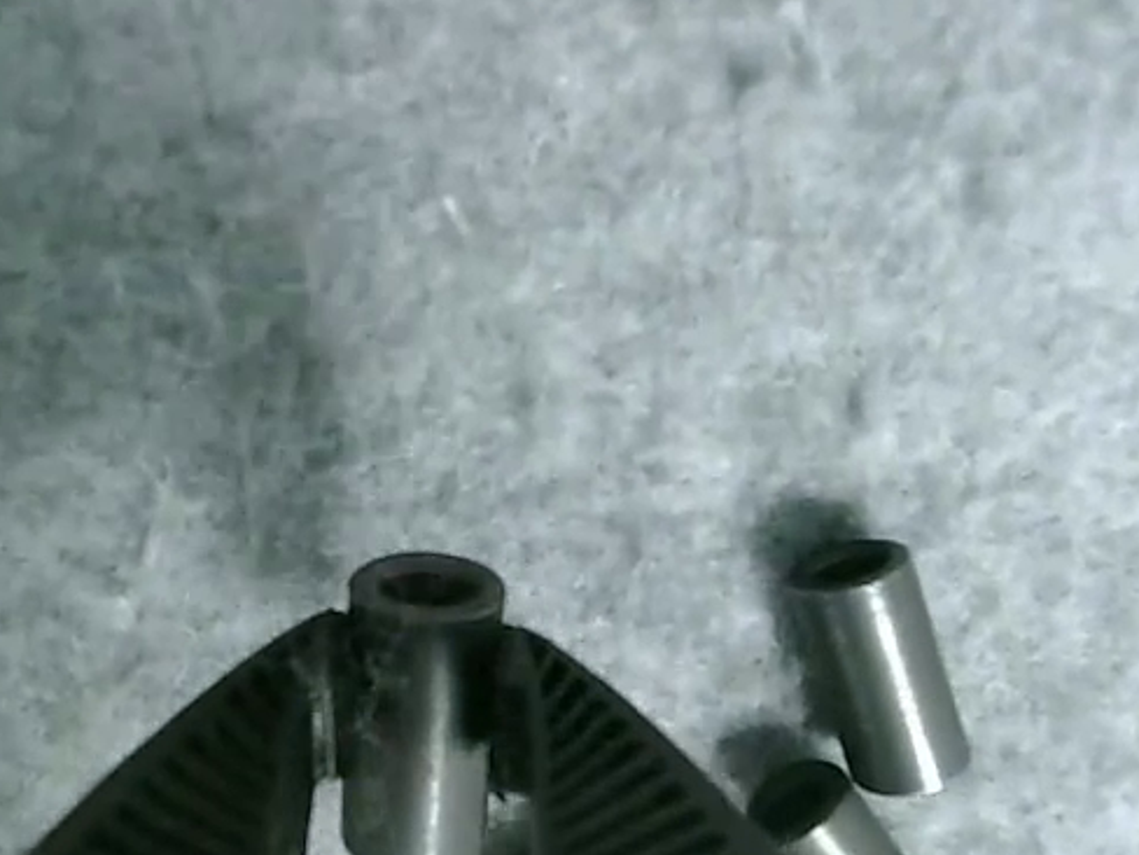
[request] How much does the dark metal sleeve near (857, 596) measure along its longest side? (Unit: mm) Answer in a sentence.
[reply] A ruler laid along the dark metal sleeve near (857, 596) would read about 37 millimeters.
[request] What's the z-distance of the dark metal sleeve near (857, 596) from the camera? (Unit: mm) Answer in a sentence.
[reply] Along the camera's viewing axis, the dark metal sleeve near (857, 596) is 146 millimeters out.
[request] To pick up the dark metal sleeve near (857, 596), how wide is it across? (Unit: mm) Answer in a sentence.
[reply] From the image, the width of the dark metal sleeve near (857, 596) is estimated at 15 millimeters.
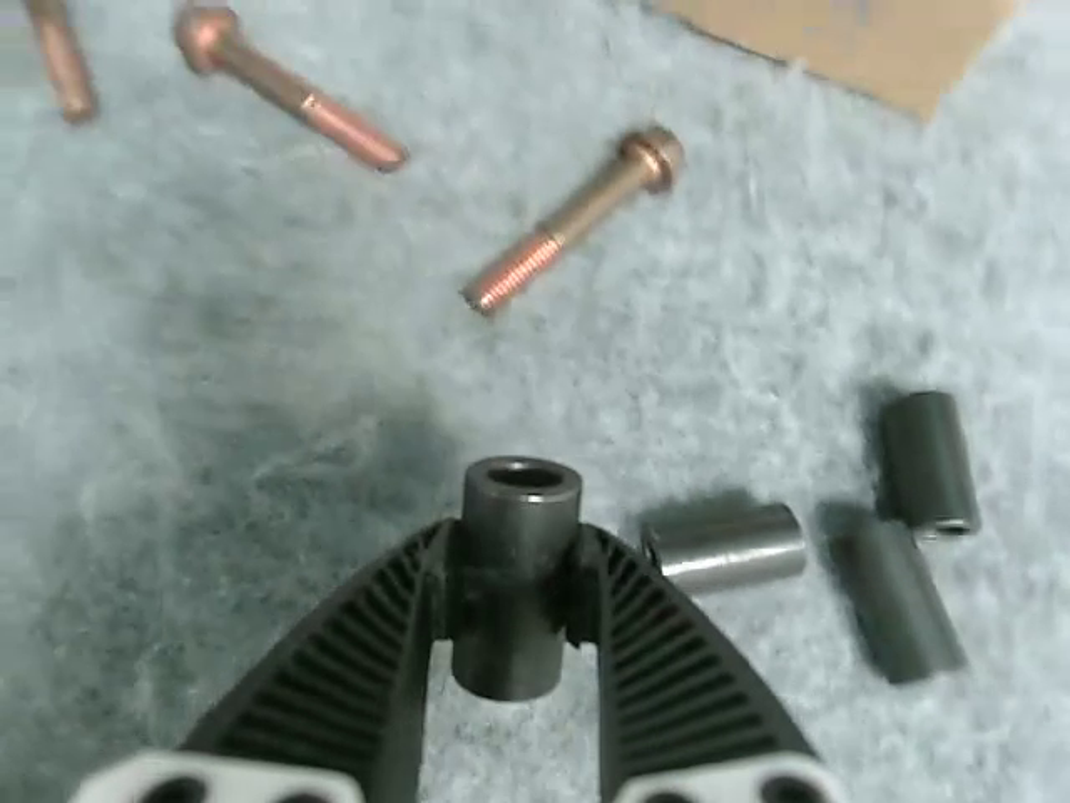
[request] What's the z-distance of the dark metal sleeve near (930, 484) from the camera? (Unit: mm) Answer in a sentence.
[reply] Along the camera's viewing axis, the dark metal sleeve near (930, 484) is 179 millimeters out.
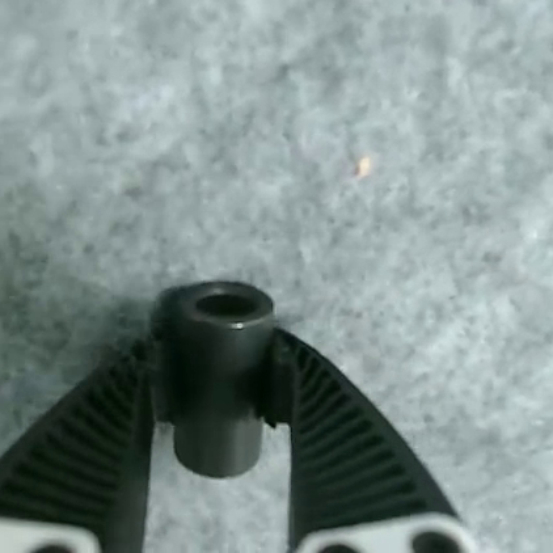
[request] What's the z-distance of the dark cylindrical metal sleeve from the camera? (Unit: mm) Answer in a sentence.
[reply] Along the camera's viewing axis, the dark cylindrical metal sleeve is 101 millimeters out.
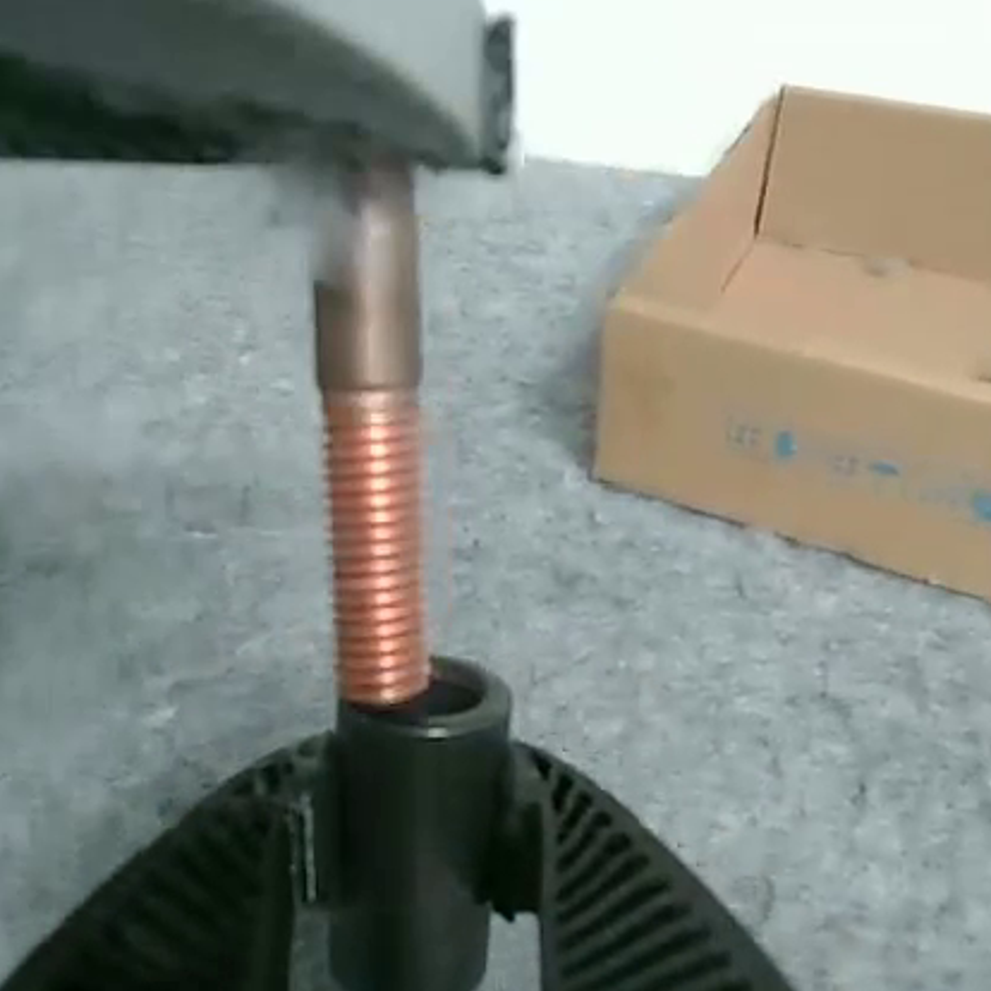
[request] What's the z-distance of the copper bolt near (365, 278) from the camera? (Unit: mm) Answer in a sentence.
[reply] Along the camera's viewing axis, the copper bolt near (365, 278) is 103 millimeters out.
